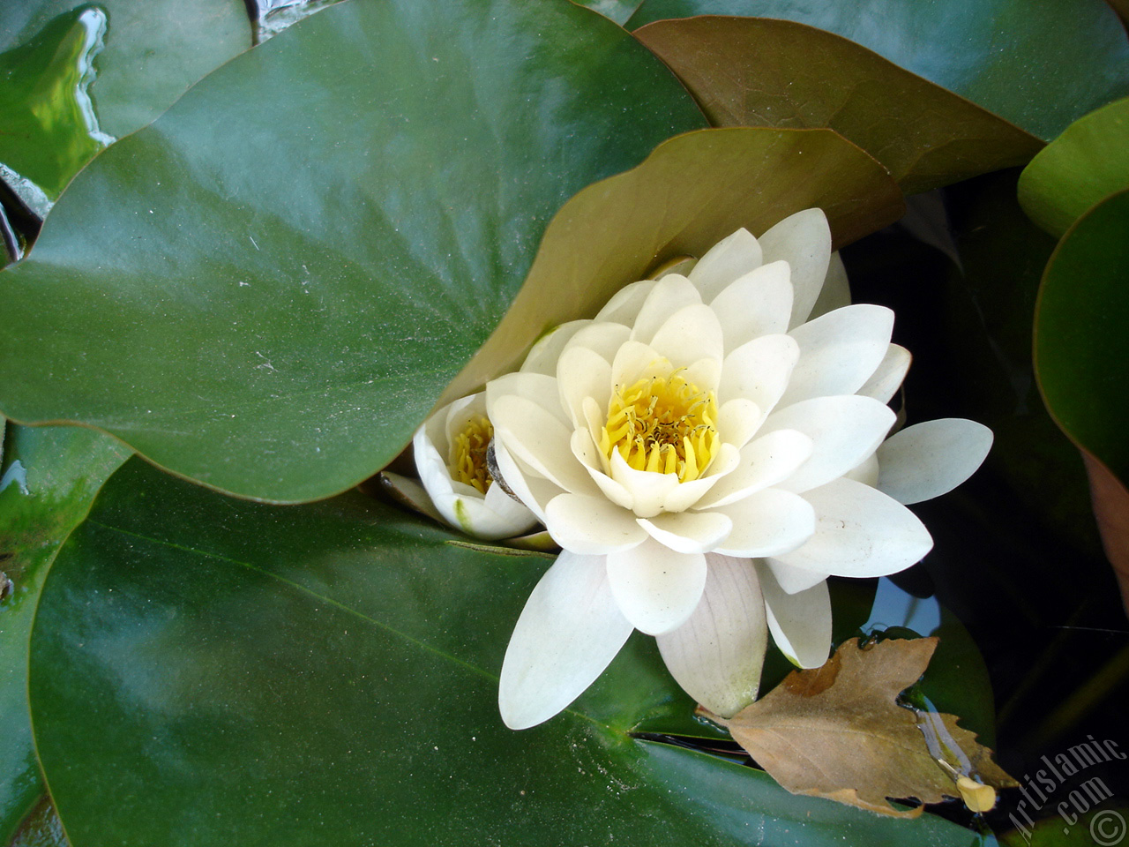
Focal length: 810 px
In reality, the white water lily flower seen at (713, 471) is 4.7 inches wide.
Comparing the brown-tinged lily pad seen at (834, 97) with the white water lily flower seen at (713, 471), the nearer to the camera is the white water lily flower.
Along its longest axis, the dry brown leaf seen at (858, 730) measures 2.9 inches.
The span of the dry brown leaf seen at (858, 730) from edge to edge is 1.5 inches.
